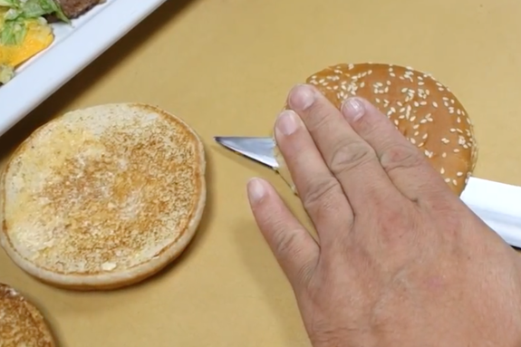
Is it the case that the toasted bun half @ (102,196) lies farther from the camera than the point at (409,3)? no
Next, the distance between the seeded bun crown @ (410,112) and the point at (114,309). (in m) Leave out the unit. 0.167
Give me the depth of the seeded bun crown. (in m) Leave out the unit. 0.477
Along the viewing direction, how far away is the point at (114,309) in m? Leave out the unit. 0.453
